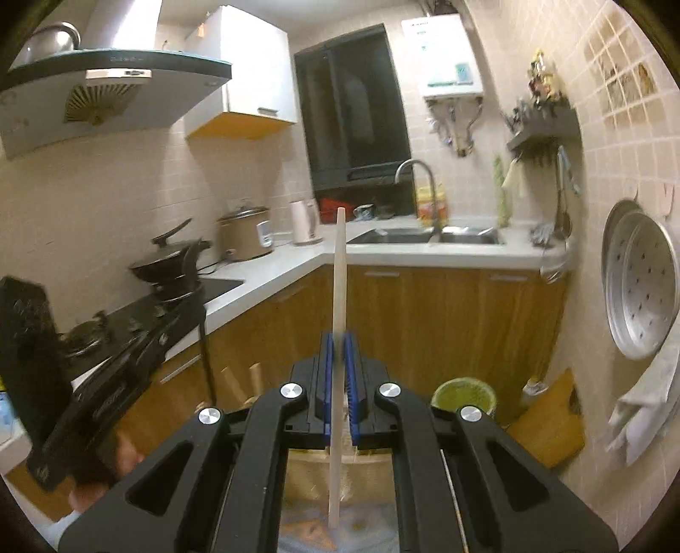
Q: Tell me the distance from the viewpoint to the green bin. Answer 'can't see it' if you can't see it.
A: 101.4 centimetres
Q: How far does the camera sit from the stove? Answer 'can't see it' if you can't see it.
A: 69.2 centimetres
